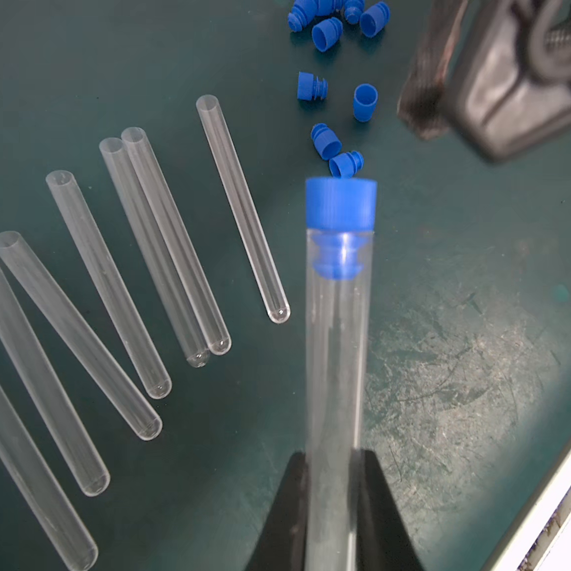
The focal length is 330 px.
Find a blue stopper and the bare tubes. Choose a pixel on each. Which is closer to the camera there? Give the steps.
Blue stopper: at (342, 204), depth ~ 7.3 cm
Bare tubes: at (107, 283), depth ~ 20.7 cm
Compare the depths: 7.3 < 20.7
Answer: blue stopper
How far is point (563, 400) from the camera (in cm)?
20.7
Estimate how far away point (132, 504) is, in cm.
18.8
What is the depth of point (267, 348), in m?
0.205
